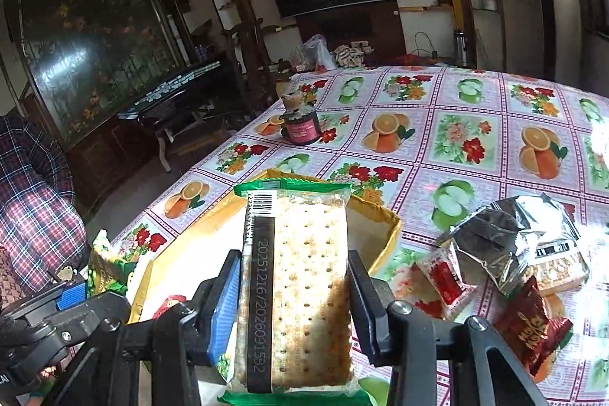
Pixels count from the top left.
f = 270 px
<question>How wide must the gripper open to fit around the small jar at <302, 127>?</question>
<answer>5.6 cm or so.</answer>
